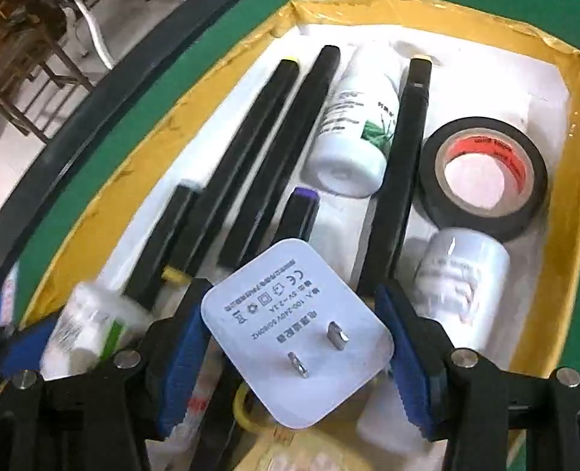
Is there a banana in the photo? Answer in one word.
No
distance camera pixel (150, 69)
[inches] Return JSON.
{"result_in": 9.9}
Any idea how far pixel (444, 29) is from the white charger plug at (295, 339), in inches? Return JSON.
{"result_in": 6.9}
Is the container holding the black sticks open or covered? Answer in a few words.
Open at the top
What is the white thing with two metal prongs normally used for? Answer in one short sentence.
It plugs into a wall socket to power or charge a device.
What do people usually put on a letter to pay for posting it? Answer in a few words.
A postage stamp
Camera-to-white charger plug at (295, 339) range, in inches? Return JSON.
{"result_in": 3.8}
